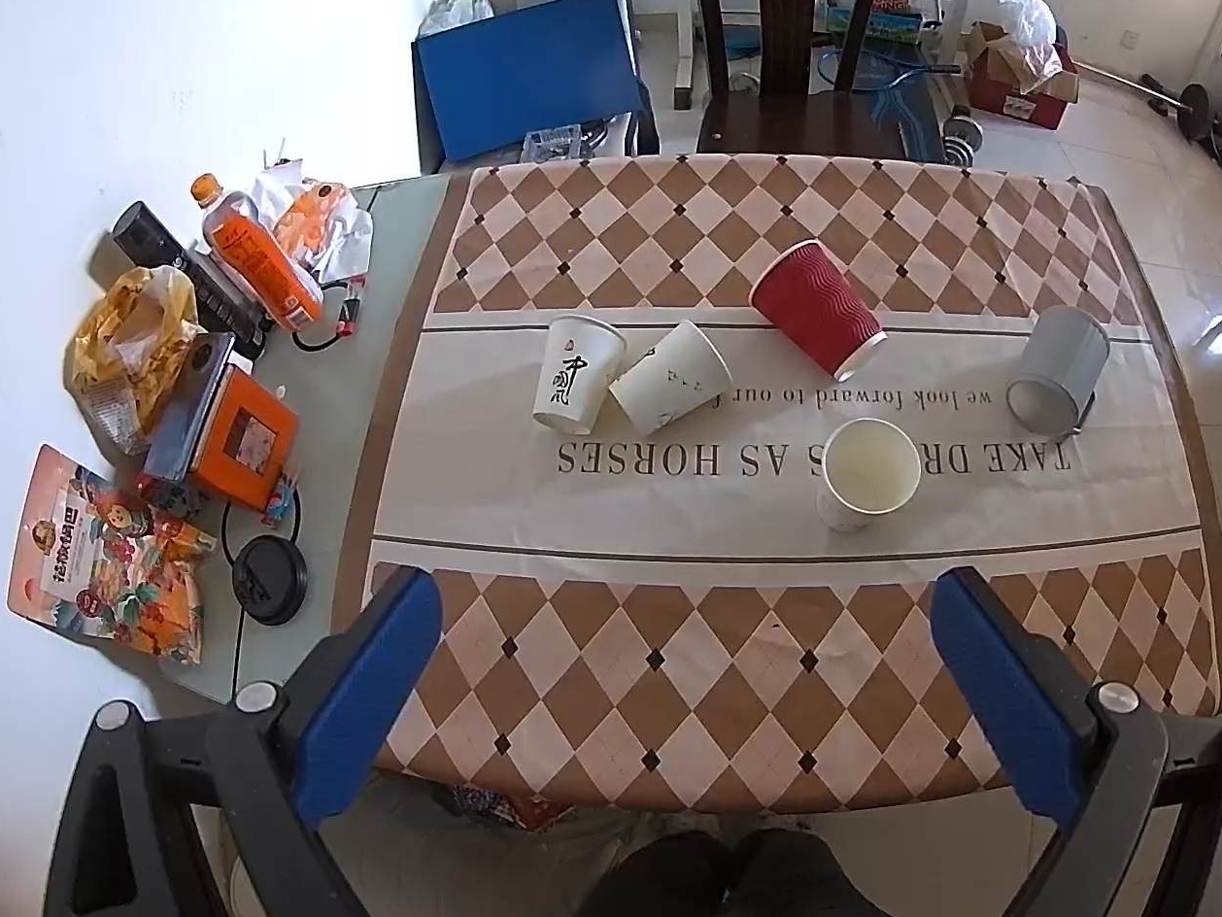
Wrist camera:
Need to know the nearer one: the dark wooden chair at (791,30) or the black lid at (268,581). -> Depth-wise, of the dark wooden chair at (791,30) and the black lid at (268,581), the nearer is the black lid.
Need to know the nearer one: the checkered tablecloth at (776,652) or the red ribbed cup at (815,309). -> Depth-wise, of the checkered tablecloth at (776,652) and the red ribbed cup at (815,309), the nearer is the checkered tablecloth.
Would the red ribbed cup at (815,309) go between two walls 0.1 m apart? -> Yes.
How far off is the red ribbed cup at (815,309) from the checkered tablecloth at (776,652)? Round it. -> The actual distance between the checkered tablecloth at (776,652) and the red ribbed cup at (815,309) is close to 0.30 m.
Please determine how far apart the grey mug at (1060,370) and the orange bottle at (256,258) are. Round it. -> The direct distance between the grey mug at (1060,370) and the orange bottle at (256,258) works out to 0.82 m.
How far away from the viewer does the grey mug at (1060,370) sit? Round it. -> The grey mug at (1060,370) is at a depth of 0.47 m.
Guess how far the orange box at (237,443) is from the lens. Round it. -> The orange box at (237,443) has a depth from the camera of 0.48 m.
